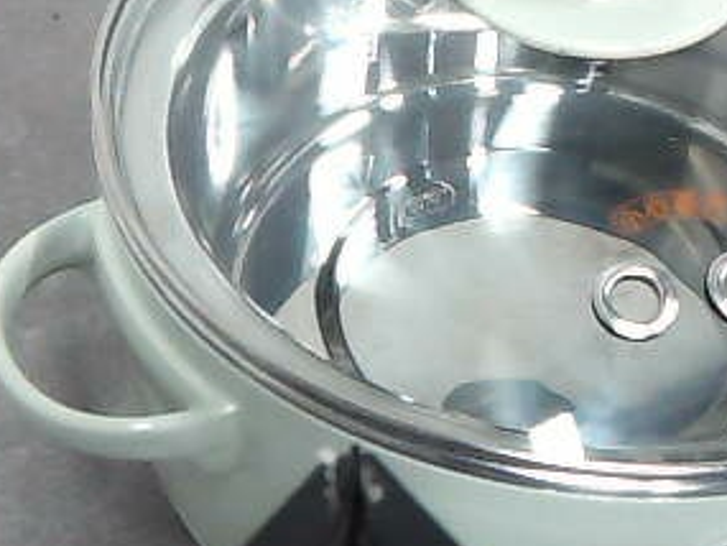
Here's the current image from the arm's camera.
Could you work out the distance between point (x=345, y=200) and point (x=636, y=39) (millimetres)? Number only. 134
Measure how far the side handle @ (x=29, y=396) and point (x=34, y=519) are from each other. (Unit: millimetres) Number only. 134
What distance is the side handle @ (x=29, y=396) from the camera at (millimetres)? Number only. 243
